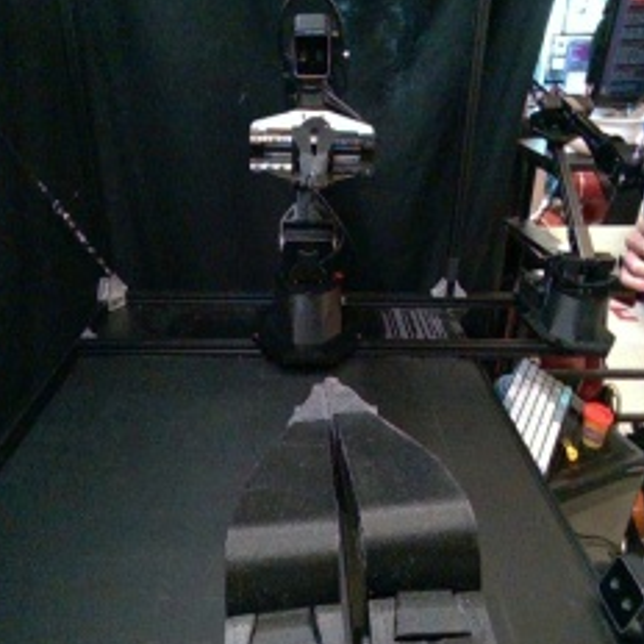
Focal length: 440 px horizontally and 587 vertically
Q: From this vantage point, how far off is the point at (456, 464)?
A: approx. 0.606m
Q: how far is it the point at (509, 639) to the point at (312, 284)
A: approx. 0.482m
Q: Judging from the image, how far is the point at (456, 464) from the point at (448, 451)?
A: approx. 0.023m
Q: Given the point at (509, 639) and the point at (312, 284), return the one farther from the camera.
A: the point at (312, 284)
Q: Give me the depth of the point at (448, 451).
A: approx. 0.627m
